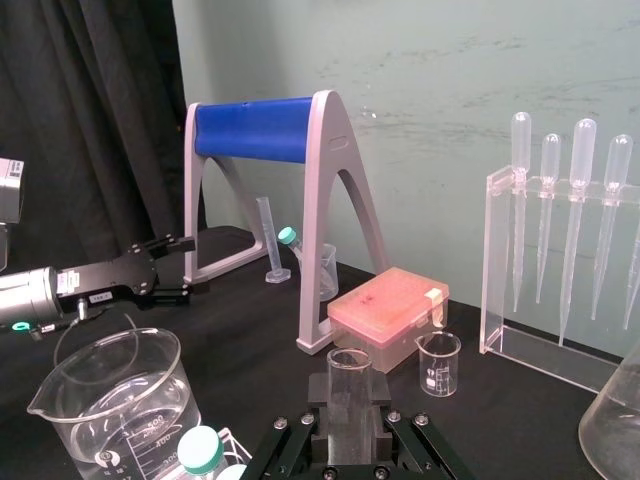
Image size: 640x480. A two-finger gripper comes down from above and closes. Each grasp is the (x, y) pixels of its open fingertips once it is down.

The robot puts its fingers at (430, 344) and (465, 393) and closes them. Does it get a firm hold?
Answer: Yes

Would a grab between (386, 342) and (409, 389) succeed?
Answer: No

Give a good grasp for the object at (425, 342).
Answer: [[405, 366], [472, 370]]

